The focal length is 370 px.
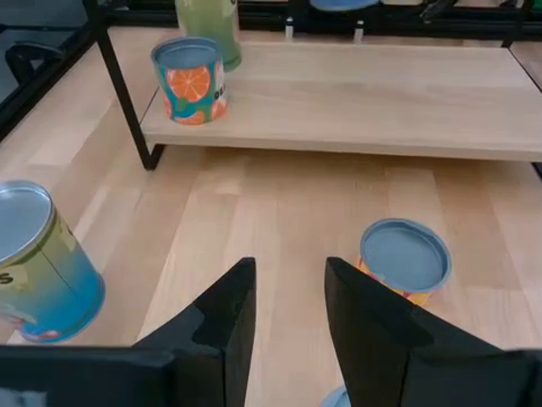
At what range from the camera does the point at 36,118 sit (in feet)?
1.458

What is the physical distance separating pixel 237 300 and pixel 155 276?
0.240 metres

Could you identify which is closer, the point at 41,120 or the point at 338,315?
the point at 338,315

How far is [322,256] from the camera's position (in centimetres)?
31.2

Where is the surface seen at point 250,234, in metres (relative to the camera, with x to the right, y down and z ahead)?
(-0.019, 0.028, 0.326)

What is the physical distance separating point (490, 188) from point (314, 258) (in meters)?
0.197

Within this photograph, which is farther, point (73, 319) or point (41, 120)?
point (41, 120)

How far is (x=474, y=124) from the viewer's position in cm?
35.8

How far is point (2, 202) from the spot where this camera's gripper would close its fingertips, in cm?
20.5

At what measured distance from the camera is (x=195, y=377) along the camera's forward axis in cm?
4.1

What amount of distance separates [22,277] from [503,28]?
0.691 metres

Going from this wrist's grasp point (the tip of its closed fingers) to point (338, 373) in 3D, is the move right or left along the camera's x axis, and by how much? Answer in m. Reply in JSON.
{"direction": "right", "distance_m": 0.040}

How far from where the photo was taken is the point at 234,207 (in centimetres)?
34.7

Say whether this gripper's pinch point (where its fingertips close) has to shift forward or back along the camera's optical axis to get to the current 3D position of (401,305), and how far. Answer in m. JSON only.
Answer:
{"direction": "back", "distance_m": 0.035}

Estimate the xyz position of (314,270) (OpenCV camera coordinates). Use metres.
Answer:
(0.035, 0.055, 0.301)

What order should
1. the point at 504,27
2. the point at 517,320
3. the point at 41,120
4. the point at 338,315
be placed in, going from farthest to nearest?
the point at 504,27, the point at 41,120, the point at 517,320, the point at 338,315

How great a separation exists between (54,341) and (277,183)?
0.232m

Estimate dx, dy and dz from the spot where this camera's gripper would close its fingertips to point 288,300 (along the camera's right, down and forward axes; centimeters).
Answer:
(0.8, 5.5, 17.4)

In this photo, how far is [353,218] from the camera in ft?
1.114

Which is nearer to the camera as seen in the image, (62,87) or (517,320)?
(517,320)

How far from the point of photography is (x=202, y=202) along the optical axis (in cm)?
35.1

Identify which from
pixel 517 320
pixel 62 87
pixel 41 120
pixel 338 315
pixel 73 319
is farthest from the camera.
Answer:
pixel 62 87

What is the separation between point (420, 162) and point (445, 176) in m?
0.029

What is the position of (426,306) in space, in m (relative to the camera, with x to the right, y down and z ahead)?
(0.118, 0.079, 0.281)

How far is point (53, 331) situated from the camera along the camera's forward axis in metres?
0.246

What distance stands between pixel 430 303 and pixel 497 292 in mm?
55

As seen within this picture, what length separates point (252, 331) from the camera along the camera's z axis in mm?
89
